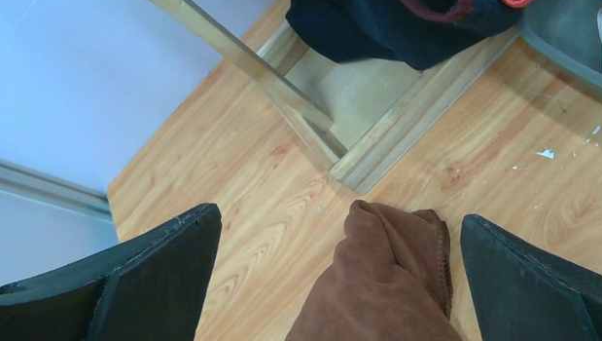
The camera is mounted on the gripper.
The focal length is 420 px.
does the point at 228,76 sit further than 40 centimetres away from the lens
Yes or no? Yes.
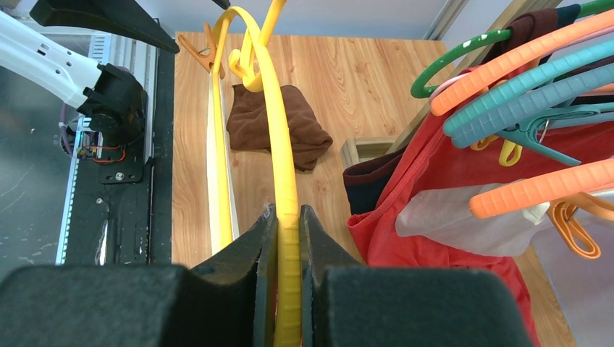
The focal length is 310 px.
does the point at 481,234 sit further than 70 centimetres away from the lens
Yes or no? No.
